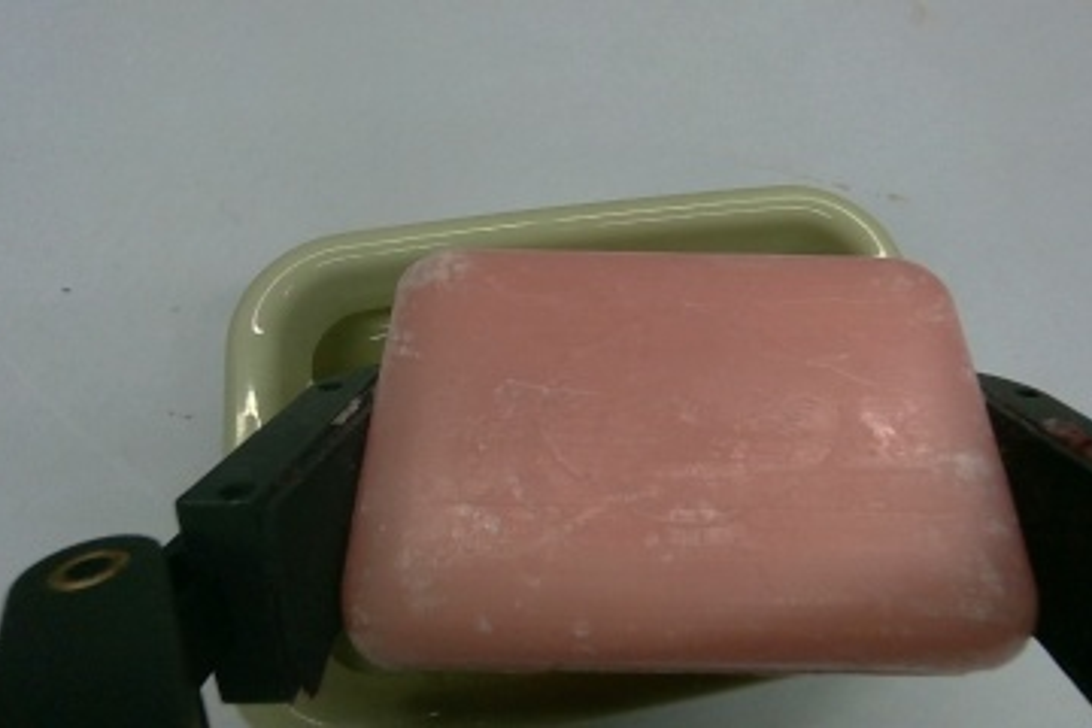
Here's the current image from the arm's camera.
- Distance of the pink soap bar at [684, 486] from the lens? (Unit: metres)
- 0.070 m
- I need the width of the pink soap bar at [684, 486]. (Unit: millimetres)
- 48 mm
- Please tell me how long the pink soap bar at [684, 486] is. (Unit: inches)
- 2.8 in
